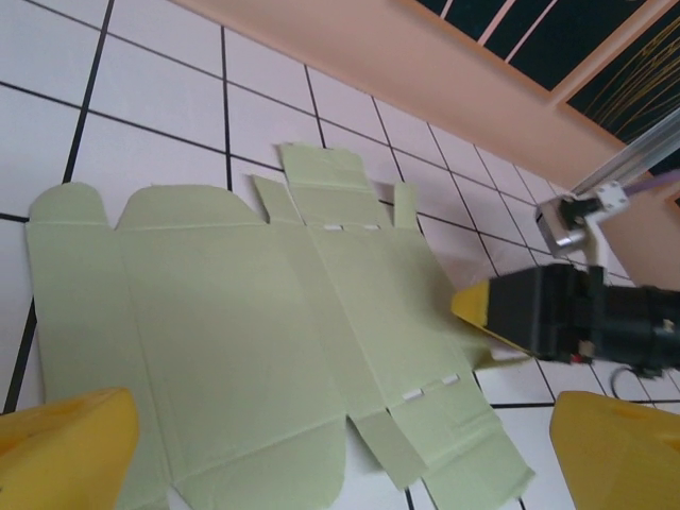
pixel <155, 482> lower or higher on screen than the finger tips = lower
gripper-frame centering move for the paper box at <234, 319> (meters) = 0.064 to the left; 0.072 down
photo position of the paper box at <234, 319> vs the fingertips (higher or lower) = higher
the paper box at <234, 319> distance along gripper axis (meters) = 0.139
